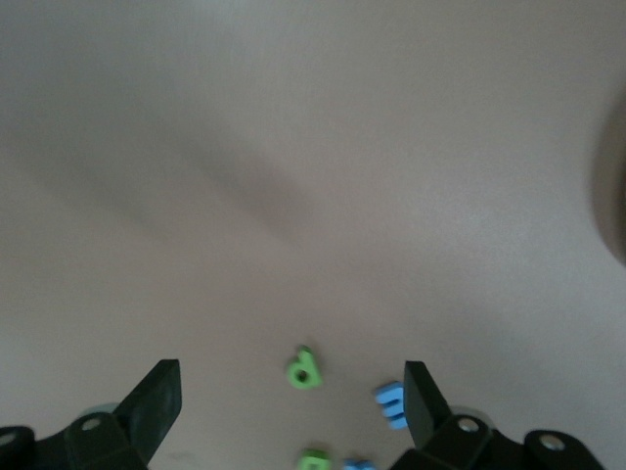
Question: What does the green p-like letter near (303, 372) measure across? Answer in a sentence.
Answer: My estimate is 0.026 metres.

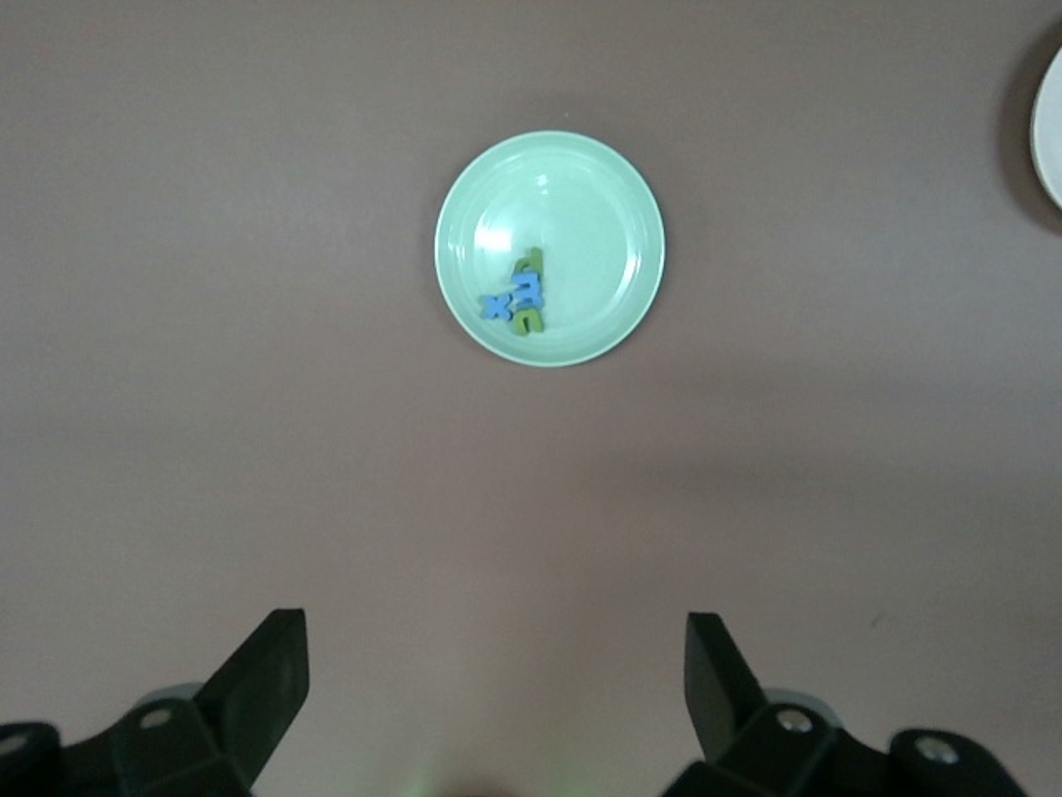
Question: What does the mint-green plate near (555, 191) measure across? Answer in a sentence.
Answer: My estimate is 0.199 metres.

